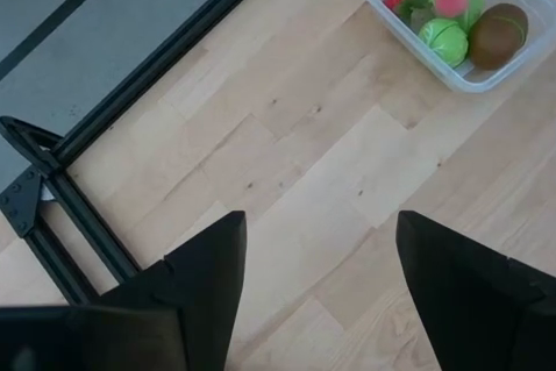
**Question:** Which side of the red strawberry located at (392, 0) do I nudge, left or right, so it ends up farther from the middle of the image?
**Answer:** left

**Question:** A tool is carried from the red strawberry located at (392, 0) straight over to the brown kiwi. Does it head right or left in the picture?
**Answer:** right

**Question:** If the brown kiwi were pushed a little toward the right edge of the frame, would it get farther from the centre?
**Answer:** yes

